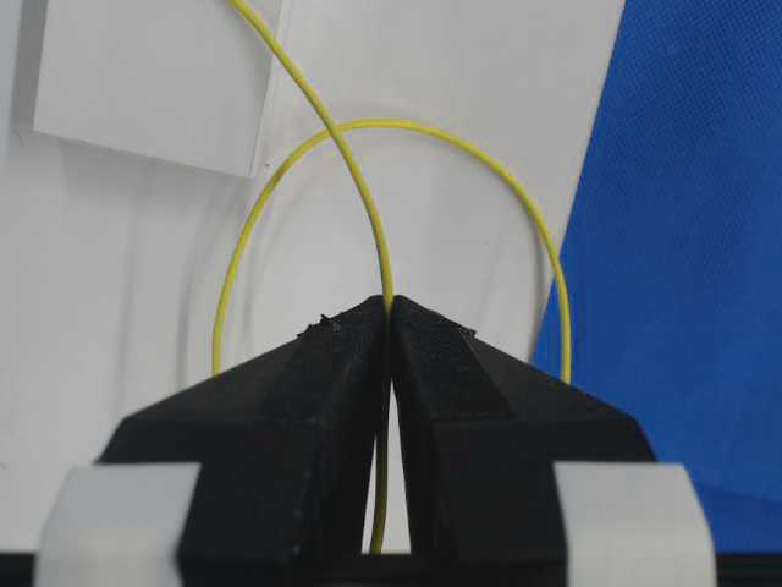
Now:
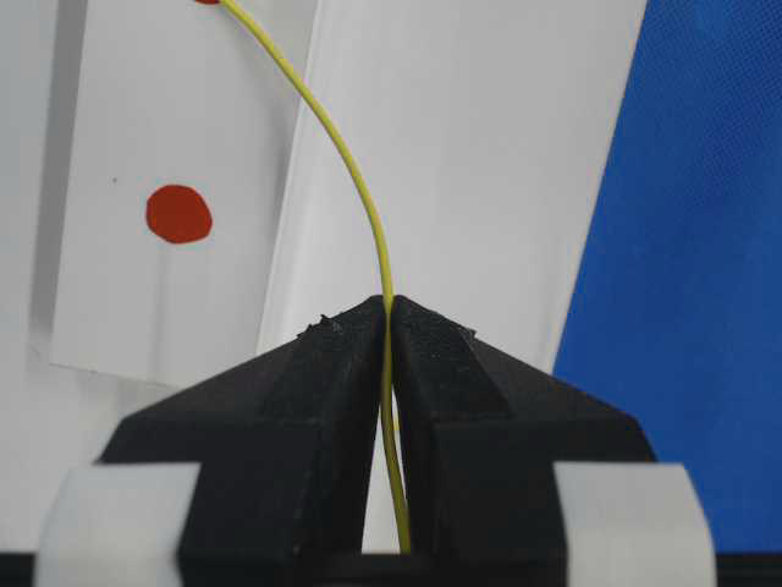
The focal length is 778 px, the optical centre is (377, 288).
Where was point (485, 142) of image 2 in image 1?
out of view
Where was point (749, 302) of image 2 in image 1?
out of view
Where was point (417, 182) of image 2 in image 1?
out of view
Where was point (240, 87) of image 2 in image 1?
out of view
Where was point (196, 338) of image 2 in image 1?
[194, 103]
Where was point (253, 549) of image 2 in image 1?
on the gripper
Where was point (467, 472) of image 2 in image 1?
on the gripper
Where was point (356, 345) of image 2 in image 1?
on the gripper
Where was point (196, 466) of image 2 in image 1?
on the gripper
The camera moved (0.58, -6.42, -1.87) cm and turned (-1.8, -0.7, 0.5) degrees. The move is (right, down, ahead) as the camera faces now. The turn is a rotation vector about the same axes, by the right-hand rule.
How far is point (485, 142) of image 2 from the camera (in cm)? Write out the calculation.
In image 1: out of view, so can't triangulate
Depth: about 21.4 cm
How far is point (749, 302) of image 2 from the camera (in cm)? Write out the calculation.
In image 1: out of view, so can't triangulate
Depth: about 23.6 cm
